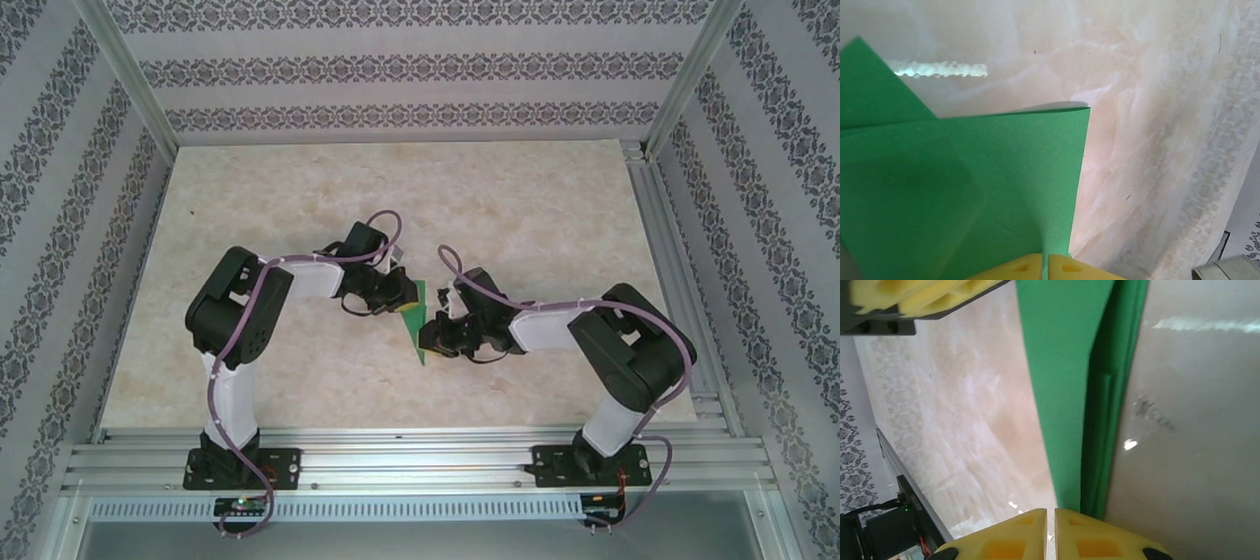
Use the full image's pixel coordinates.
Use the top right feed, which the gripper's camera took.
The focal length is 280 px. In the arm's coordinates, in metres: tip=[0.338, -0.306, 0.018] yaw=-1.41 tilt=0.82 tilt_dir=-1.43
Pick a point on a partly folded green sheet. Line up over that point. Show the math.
Partly folded green sheet: pixel (964, 185)
Where the gripper would land: (1040, 262)
Gap right in the image ≈ -0.024 m
Gap up in the image ≈ 0.040 m
Image right, in the arm's axes = (cos(yaw), sin(yaw)) = (cos(-1.41), sin(-1.41)) = (0.160, -0.987)
Image up, in the arm's axes = (-sin(yaw), cos(yaw)) = (0.987, 0.160)
Move = gap right × image right + gap up × image up = -0.024 × (0.160, -0.987) + 0.040 × (0.987, 0.160) = (0.036, 0.030) m
Goal = tip + move = (0.338, -0.306) + (0.036, 0.030) = (0.374, -0.276) m
Length of the move = √(0.036² + 0.030²) = 0.047 m
Lined up already (within 0.02 m)? 0.047 ≥ 0.02, so no
